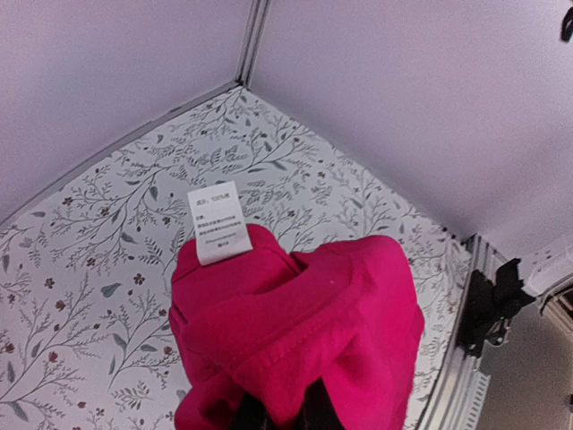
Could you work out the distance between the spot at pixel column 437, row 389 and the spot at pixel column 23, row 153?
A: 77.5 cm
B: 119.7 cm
A
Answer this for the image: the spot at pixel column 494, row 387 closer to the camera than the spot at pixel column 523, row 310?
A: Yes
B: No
A
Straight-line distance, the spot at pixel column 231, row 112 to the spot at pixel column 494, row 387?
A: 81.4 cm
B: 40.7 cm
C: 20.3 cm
A
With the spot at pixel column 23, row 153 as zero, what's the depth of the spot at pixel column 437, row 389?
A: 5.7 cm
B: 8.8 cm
A
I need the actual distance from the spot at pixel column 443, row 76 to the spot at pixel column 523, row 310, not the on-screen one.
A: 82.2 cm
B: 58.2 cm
B
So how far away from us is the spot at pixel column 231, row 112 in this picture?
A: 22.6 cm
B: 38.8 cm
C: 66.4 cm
C
